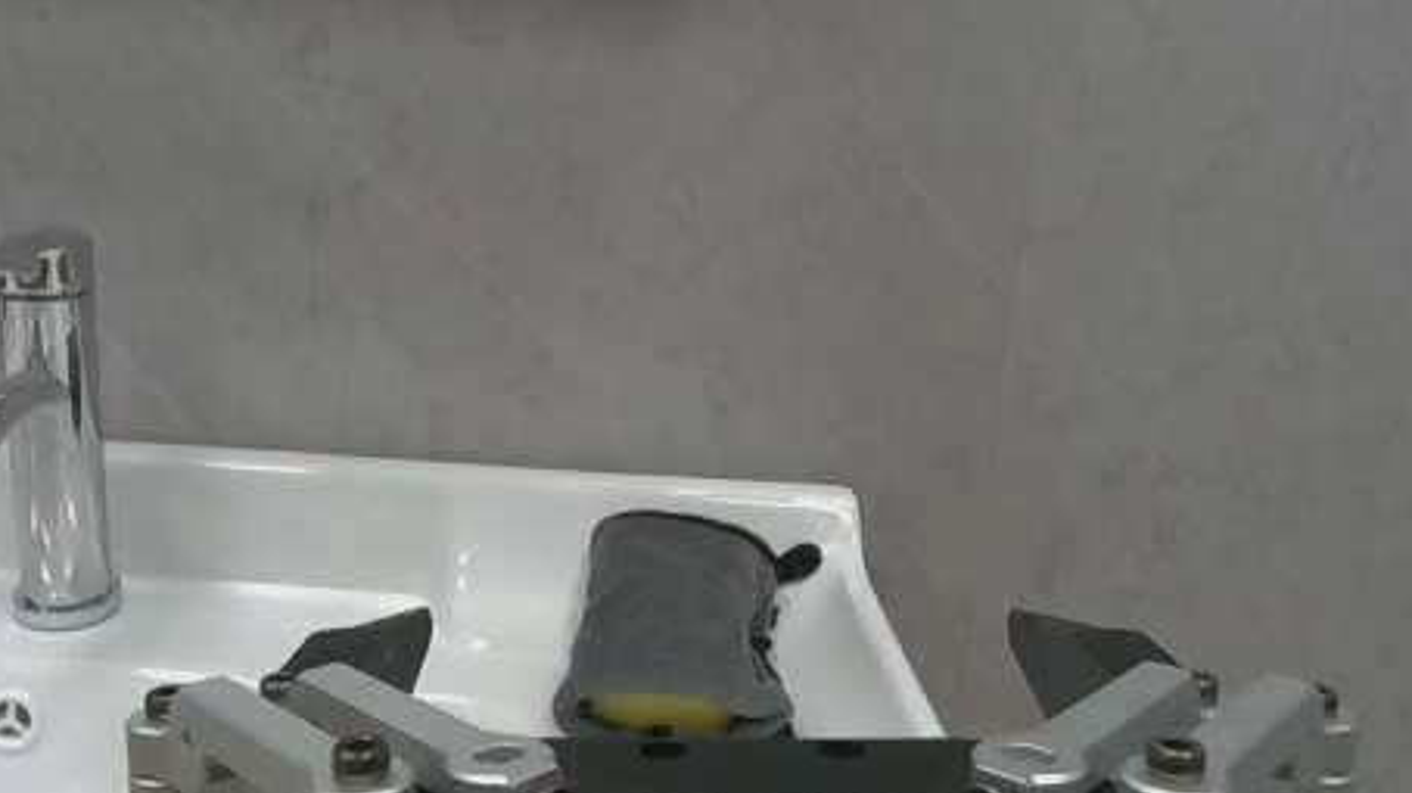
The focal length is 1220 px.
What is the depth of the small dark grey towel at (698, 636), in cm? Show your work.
Real span ≈ 8.8 cm
Edges: (583, 615), (769, 649)
Span in the image = sqrt((769 - 583)^2 + (649 - 615)^2) = 189 px
Depth = focal length * real span / span in the image = 1220 * 8.8 / 189 = 56.8 cm
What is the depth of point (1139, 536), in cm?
71.4
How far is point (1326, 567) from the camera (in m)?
0.72
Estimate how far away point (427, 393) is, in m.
0.67
